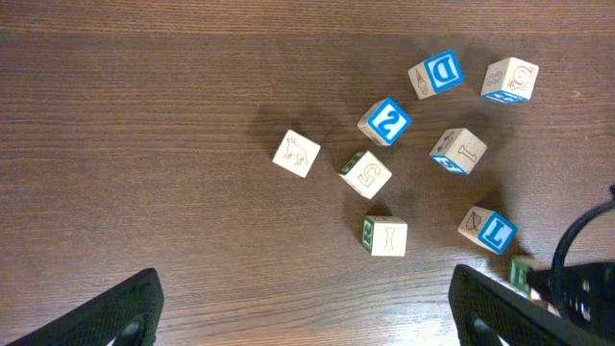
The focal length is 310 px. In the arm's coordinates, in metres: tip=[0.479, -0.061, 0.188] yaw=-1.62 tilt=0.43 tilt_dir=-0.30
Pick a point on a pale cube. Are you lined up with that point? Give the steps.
Pale cube: at (298, 150)
Spot straight below the gripper: (282, 201)
Offset right in the picture ≈ 0.011 m
Offset up in the picture ≈ 0.047 m
Picture right, in the arm's axes = (cos(yaw), sin(yaw)) = (cos(-1.62), sin(-1.62)) = (-0.049, -0.999)
Picture up, in the arm's axes = (-sin(yaw), cos(yaw)) = (0.999, -0.049)
Move = offset right · picture right + offset up · picture up = 0.011 · (-0.049, -0.999) + 0.047 · (0.999, -0.049) = (0.046, -0.013) m
New position = tip + move = (0.479, -0.061) + (0.046, -0.013) = (0.525, -0.074) m
Length of the move = √(0.046² + (-0.013)²) = 0.048 m
Lined up (within 0.02 m)? 0.048 ≥ 0.02, so no
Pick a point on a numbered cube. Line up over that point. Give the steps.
Numbered cube: at (366, 174)
Spot straight below the gripper: (282, 201)
Offset right in the picture ≈ 0.070 m
Offset up in the picture ≈ 0.027 m
Picture right, in the arm's axes = (cos(yaw), sin(yaw)) = (cos(-1.62), sin(-1.62)) = (-0.049, -0.999)
Picture up, in the arm's axes = (-sin(yaw), cos(yaw)) = (0.999, -0.049)
Move = offset right · picture right + offset up · picture up = 0.070 · (-0.049, -0.999) + 0.027 · (0.999, -0.049) = (0.024, -0.071) m
New position = tip + move = (0.479, -0.061) + (0.024, -0.071) = (0.503, -0.132) m
Length of the move = √(0.024² + (-0.071)²) = 0.075 m
Lined up before moving (within 0.02 m)? 0.075 ≥ 0.02, so no
